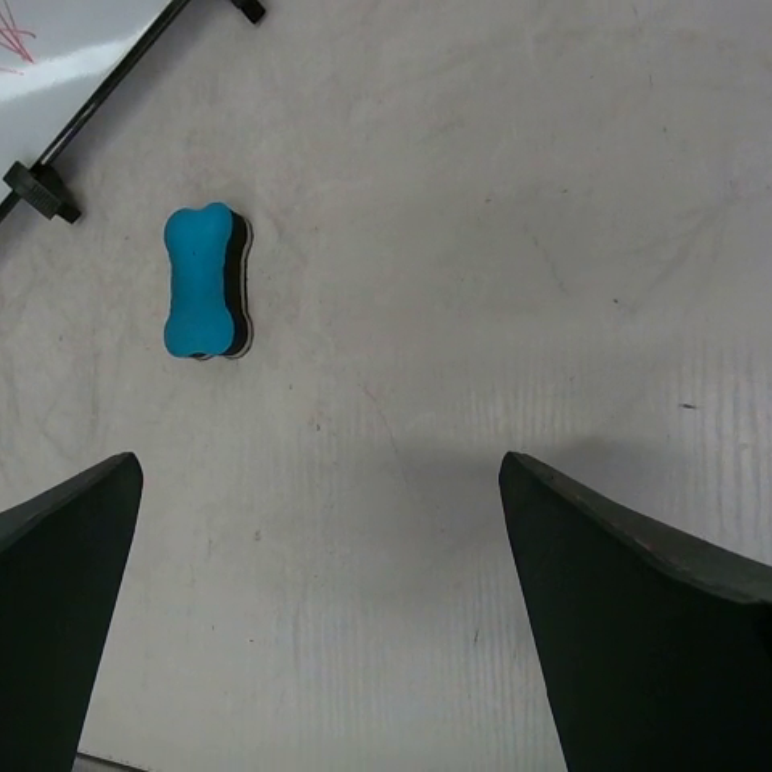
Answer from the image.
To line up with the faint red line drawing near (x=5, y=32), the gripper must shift left.
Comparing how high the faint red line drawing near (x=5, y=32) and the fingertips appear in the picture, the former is higher.
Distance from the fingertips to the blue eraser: 17.8 centimetres.
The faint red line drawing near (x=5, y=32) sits 31.0 centimetres from the camera.
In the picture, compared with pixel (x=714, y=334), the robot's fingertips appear lower.
